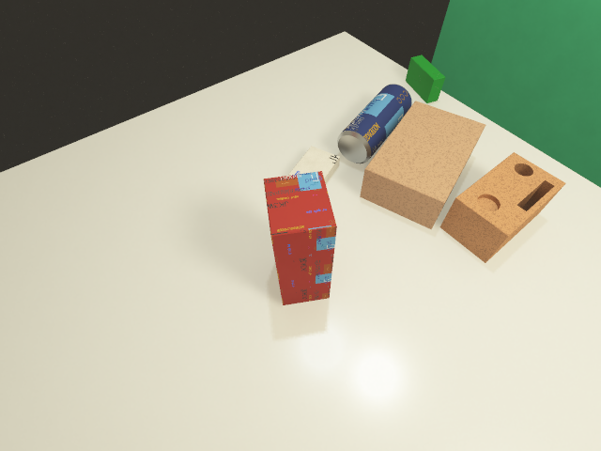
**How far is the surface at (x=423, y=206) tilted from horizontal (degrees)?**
90

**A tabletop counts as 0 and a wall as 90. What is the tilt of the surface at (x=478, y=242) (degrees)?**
90

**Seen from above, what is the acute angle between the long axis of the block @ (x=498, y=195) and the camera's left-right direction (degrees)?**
38

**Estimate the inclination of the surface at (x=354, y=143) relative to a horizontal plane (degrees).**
89

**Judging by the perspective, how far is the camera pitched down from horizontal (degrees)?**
55

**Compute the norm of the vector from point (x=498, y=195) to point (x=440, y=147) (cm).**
9

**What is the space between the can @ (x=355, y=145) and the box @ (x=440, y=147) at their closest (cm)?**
1

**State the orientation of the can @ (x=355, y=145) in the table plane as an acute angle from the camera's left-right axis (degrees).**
55

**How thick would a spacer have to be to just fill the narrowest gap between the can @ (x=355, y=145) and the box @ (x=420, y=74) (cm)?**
5

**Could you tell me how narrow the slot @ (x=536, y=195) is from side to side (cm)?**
1

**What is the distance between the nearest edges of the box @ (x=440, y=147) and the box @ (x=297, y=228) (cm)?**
10

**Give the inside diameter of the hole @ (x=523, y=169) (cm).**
2

